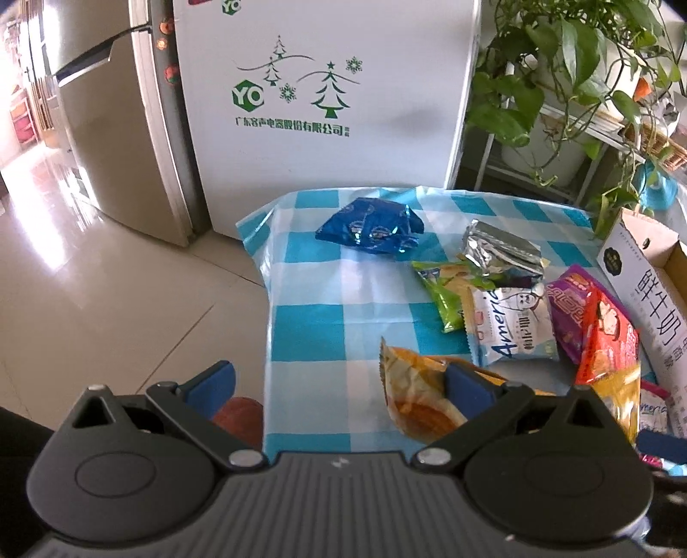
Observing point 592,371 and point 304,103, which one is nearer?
point 592,371

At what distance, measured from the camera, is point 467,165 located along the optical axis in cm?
63.9

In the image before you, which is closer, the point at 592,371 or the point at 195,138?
the point at 592,371

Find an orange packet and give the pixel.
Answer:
(412,395)

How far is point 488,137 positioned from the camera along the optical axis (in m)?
0.561

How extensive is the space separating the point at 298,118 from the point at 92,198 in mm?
917

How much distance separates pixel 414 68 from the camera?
1.078 ft

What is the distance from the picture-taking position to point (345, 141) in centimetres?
44.5

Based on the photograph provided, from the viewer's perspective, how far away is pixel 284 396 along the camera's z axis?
0.211m

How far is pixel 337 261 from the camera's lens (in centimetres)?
30.7

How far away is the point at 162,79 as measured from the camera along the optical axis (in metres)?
0.471

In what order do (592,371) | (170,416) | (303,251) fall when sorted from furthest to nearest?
(303,251) → (592,371) → (170,416)

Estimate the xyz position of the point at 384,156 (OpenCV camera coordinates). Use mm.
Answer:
(64, -193, 439)

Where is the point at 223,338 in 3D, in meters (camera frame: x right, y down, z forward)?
(-0.224, 0.094, 0.580)

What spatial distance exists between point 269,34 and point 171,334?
0.569 m

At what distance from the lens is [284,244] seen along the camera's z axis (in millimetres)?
329

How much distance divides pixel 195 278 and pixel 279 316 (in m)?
0.509

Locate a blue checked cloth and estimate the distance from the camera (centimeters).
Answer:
(326, 309), 26.4 centimeters

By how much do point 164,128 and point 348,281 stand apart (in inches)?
22.08

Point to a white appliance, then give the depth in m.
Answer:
(326, 107), 0.417 m

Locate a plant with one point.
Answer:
[580,65]
